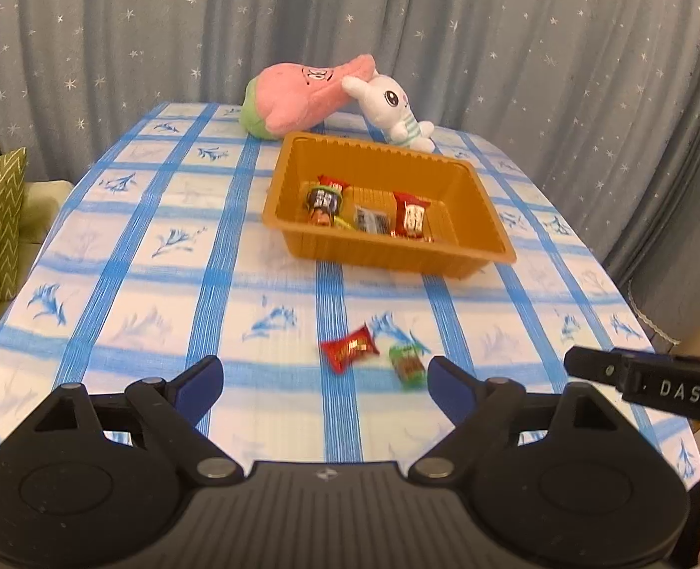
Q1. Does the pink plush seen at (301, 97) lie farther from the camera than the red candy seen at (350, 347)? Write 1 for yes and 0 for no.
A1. 1

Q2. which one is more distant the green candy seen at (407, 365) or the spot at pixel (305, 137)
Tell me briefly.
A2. That's the spot at pixel (305, 137).

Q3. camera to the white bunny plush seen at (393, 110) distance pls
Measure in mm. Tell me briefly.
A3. It's roughly 564 millimetres from the lens.

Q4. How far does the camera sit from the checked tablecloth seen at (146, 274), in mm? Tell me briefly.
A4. About 347 millimetres from the camera.

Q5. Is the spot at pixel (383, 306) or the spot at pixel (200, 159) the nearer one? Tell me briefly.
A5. The spot at pixel (383, 306) is nearer.

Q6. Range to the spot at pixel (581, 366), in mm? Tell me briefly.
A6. Estimated at 204 millimetres.

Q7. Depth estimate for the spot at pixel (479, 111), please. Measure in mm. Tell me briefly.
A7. The depth is 873 millimetres.

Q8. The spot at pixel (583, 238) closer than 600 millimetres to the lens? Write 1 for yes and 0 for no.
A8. 0

